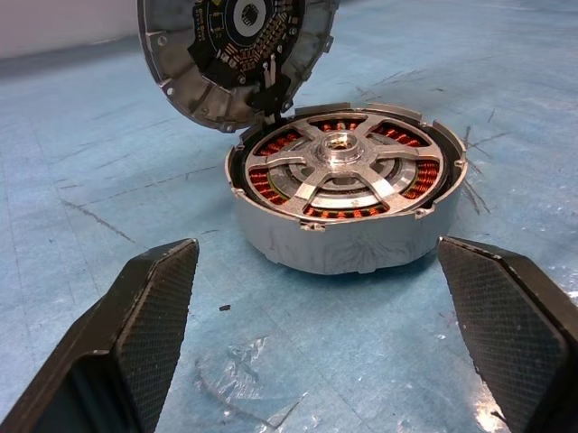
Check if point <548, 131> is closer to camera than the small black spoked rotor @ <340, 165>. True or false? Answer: false
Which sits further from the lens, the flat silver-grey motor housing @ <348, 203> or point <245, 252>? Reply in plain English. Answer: Of the two, point <245, 252> and the flat silver-grey motor housing @ <348, 203>, the farther is point <245, 252>.
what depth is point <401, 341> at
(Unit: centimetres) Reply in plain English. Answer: Seen from the camera, point <401, 341> lies at a depth of 11.5 cm.
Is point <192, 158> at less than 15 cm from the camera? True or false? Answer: false
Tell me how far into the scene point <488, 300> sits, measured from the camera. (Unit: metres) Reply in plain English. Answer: Point <488, 300> sits 0.080 m from the camera.
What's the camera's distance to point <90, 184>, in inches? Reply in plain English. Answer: Point <90, 184> has a depth from the camera of 8.1 in.
